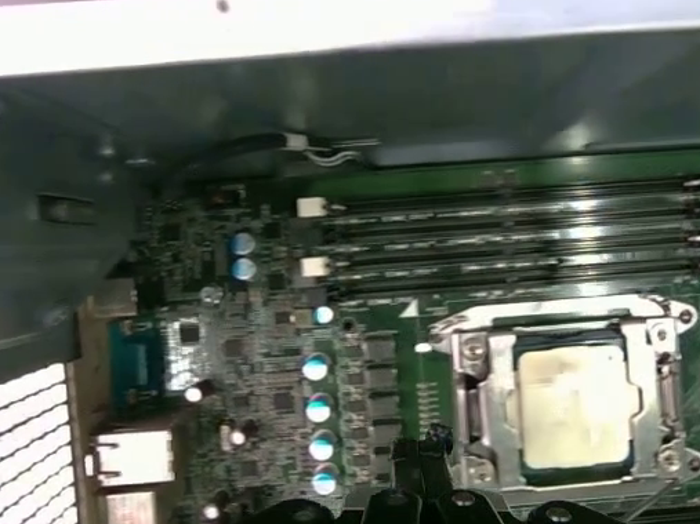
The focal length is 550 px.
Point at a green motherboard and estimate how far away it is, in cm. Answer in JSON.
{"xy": [301, 293], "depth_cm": 18.7}
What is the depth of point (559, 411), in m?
0.198
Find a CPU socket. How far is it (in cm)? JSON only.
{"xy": [569, 392], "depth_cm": 19.8}
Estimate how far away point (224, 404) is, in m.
0.204
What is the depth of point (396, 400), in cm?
20.1
